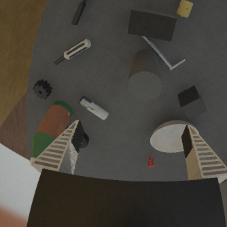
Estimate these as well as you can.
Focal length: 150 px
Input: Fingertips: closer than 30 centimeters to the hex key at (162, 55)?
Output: Yes
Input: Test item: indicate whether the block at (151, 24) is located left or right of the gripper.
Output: right
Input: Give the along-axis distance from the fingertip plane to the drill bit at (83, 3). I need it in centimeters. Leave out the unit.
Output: 14.9
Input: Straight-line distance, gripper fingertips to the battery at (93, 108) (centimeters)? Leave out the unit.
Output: 20.2
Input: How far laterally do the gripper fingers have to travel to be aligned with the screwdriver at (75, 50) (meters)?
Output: 0.105 to the left
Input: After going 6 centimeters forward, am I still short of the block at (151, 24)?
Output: Yes
